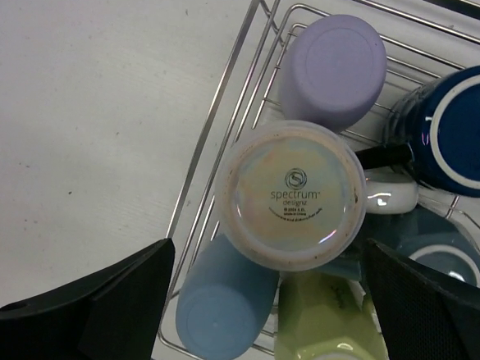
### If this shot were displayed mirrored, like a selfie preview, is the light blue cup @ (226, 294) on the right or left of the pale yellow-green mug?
Right.

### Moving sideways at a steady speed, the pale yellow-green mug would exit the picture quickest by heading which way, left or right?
Right.

